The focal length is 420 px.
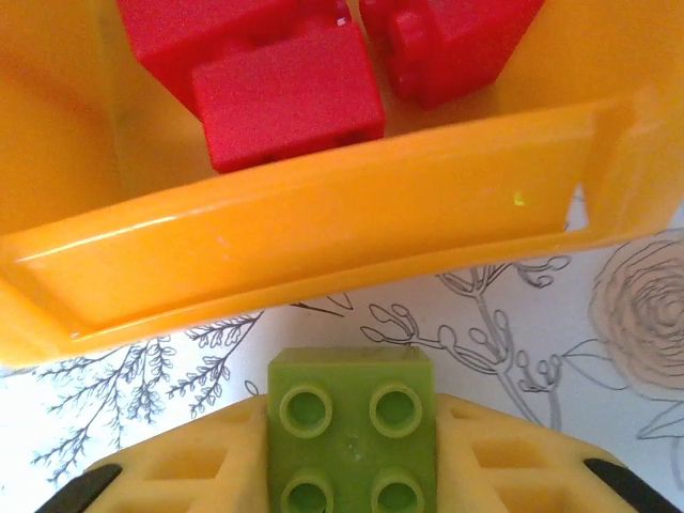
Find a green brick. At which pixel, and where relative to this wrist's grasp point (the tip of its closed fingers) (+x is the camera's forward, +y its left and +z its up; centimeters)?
(351, 429), offset (-1.5, 0.0, 0.3)

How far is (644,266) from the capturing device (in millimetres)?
99

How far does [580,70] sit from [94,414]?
0.133 metres

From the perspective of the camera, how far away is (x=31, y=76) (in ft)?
0.274

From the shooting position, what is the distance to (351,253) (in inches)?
2.69

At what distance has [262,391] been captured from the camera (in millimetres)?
105

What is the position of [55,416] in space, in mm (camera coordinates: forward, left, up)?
(109, 76, -42)

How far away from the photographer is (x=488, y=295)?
0.335 feet

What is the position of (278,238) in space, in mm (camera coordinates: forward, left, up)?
(64, 10, 3)

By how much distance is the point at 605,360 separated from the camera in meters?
0.099

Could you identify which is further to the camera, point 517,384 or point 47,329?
point 517,384

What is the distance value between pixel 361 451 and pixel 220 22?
0.082 meters

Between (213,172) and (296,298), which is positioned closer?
(296,298)

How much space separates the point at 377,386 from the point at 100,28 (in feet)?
0.375

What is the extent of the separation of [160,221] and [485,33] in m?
0.066

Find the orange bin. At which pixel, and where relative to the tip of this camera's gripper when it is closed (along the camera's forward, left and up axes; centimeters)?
(322, 235), offset (-2.8, 0.5, 3.9)

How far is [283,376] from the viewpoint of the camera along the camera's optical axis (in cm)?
8.0

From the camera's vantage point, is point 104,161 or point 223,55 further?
point 104,161

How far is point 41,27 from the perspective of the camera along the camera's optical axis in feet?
0.295
